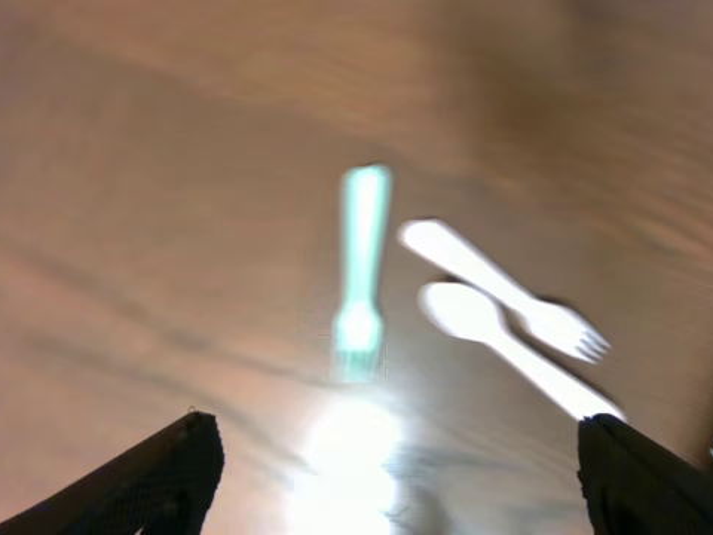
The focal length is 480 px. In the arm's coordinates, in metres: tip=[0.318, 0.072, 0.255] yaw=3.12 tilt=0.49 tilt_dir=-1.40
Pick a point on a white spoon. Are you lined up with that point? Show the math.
White spoon: at (459, 309)
Spot straight below the gripper: (427, 324)
Offset right in the picture ~ 0.024 m
Offset up in the picture ~ 0.012 m
Picture right, in the arm's axes = (cos(yaw), sin(yaw)) = (cos(3.12), sin(3.12)) = (-1.000, 0.022)
Picture up, in the arm's axes = (-sin(yaw), cos(yaw)) = (-0.022, -1.000)
Move = offset right * picture right + offset up * picture up = 0.024 * (-1.000, 0.022) + 0.012 * (-0.022, -1.000) = (-0.024, -0.011) m
Goal = tip + move = (0.318, 0.072) + (-0.024, -0.011) = (0.294, 0.061) m
Length of the move = sqrt((-0.024)**2 + (-0.011)**2) = 0.026 m
Lined up (within 0.02 m)? 0.026 >= 0.02, so no
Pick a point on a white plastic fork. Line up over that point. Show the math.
White plastic fork: at (556, 324)
Spot straight below the gripper: (427, 324)
Offset right in the picture ~ 0.093 m
Offset up in the picture ~ 0.002 m
Picture right, in the arm's axes = (cos(yaw), sin(yaw)) = (cos(3.12), sin(3.12)) = (-1.000, 0.022)
Picture up, in the arm's axes = (-sin(yaw), cos(yaw)) = (-0.022, -1.000)
Move = offset right * picture right + offset up * picture up = 0.093 * (-1.000, 0.022) + 0.002 * (-0.022, -1.000) = (-0.093, 0.000) m
Goal = tip + move = (0.318, 0.072) + (-0.093, 0.000) = (0.225, 0.072) m
Length of the move = sqrt((-0.093)**2 + 0.000**2) = 0.093 m
Lined up before moving (within 0.02 m)? 0.093 >= 0.02, so no
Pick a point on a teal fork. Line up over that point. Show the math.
Teal fork: at (367, 180)
Spot straight below the gripper: (427, 324)
Offset right in the picture ~ -0.045 m
Offset up in the picture ~ 0.107 m
Picture right, in the arm's axes = (cos(yaw), sin(yaw)) = (cos(3.12), sin(3.12)) = (-1.000, 0.022)
Picture up, in the arm's axes = (-sin(yaw), cos(yaw)) = (-0.022, -1.000)
Move = offset right * picture right + offset up * picture up = -0.045 * (-1.000, 0.022) + 0.107 * (-0.022, -1.000) = (0.043, -0.108) m
Goal = tip + move = (0.318, 0.072) + (0.043, -0.108) = (0.361, -0.036) m
Length of the move = sqrt(0.043**2 + (-0.108)**2) = 0.116 m
Lined up before moving (within 0.02 m)? 0.116 >= 0.02, so no
